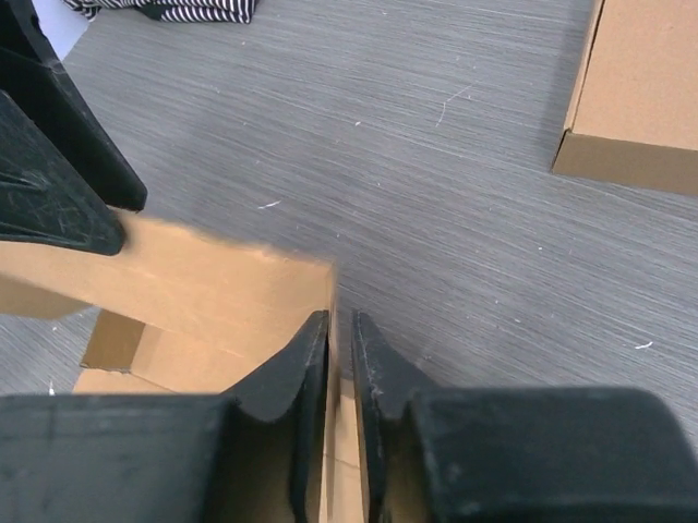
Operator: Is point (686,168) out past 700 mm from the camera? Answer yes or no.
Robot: no
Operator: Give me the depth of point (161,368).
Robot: roughly 40.4 cm
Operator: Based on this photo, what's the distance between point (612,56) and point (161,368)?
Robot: roughly 46.3 cm
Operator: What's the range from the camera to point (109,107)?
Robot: roughly 54.3 cm
